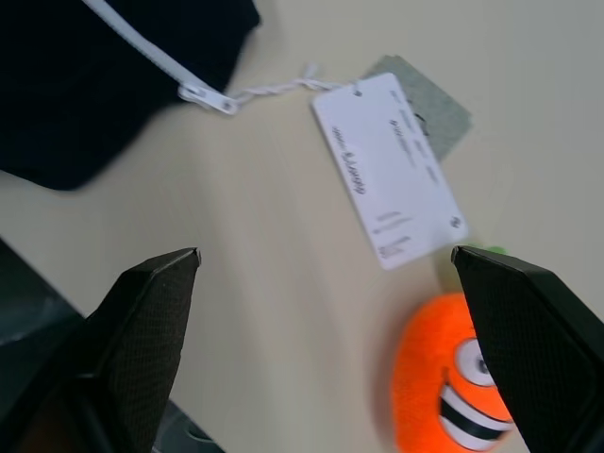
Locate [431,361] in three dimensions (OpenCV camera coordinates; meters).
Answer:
(0.067, 0.068, 0.185)

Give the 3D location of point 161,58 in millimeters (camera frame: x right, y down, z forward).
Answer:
(-79, -98, 217)

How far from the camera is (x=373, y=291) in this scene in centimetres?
22.9

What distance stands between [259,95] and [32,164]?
5.45 inches

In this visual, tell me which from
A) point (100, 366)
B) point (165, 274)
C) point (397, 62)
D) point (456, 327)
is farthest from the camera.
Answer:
point (397, 62)

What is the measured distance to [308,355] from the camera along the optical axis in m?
0.218

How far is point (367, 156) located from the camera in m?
0.245

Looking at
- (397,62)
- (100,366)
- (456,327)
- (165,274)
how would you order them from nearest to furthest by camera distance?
(100,366) → (165,274) → (456,327) → (397,62)

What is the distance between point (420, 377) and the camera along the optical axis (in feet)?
0.610

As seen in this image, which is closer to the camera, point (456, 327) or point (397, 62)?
point (456, 327)

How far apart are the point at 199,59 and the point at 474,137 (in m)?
0.190

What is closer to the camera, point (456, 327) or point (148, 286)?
point (148, 286)

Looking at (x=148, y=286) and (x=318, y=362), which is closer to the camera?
(x=148, y=286)

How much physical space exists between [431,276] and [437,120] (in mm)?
107

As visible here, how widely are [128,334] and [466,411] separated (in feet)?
0.548

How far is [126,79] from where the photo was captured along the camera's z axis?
0.715 feet

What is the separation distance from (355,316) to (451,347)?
0.194ft

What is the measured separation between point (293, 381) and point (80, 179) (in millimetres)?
171

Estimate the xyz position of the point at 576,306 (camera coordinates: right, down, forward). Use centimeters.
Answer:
(5.0, 1.4, 6.6)

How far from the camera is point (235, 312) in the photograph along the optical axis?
8.62 inches

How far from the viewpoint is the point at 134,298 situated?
0.223ft

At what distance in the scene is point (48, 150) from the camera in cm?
20.5

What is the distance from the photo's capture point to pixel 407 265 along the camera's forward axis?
0.234m
